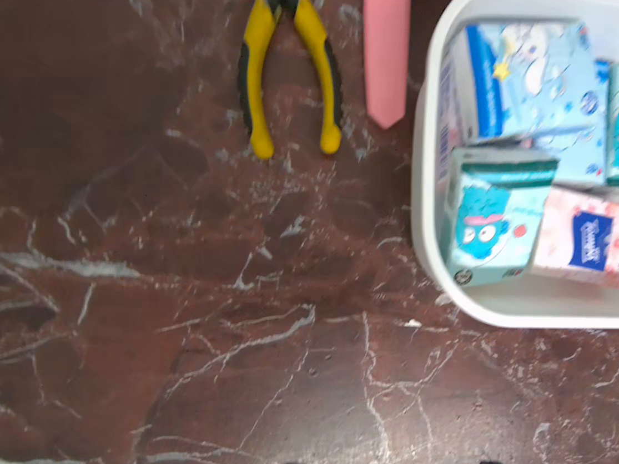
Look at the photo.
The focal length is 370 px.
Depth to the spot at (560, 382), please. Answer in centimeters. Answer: It's 22.9cm away.
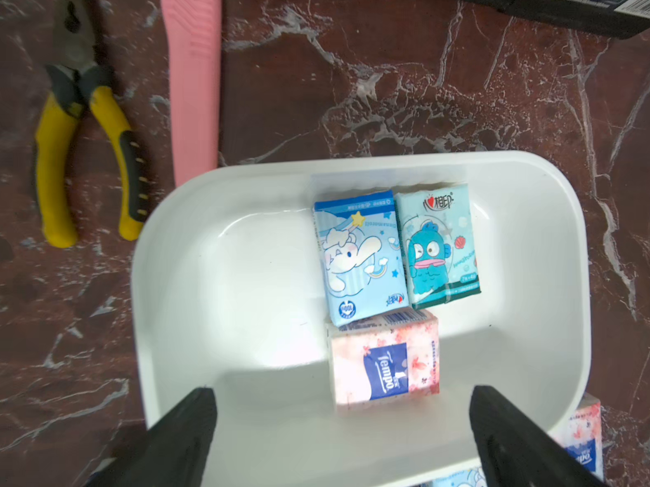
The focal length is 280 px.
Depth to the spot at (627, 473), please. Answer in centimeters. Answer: It's 25.0cm away.
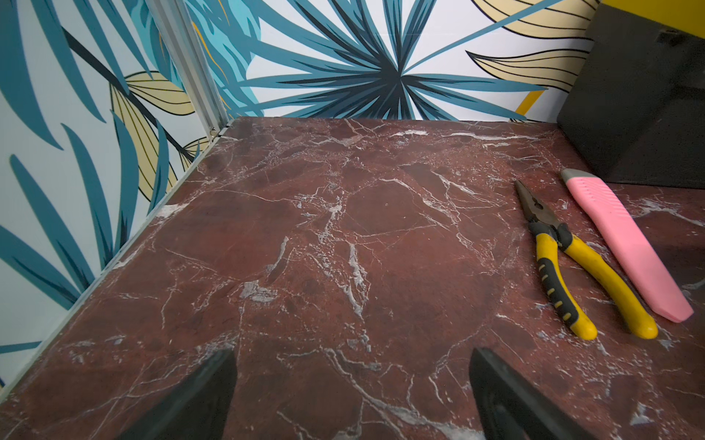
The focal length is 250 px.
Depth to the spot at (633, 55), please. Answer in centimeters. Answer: It's 23.9cm away.
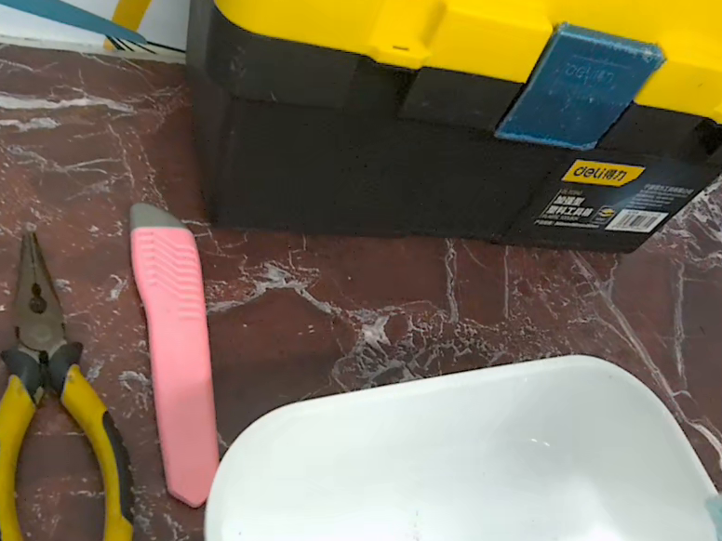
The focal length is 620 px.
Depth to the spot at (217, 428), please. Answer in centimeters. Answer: It's 29.3cm away.
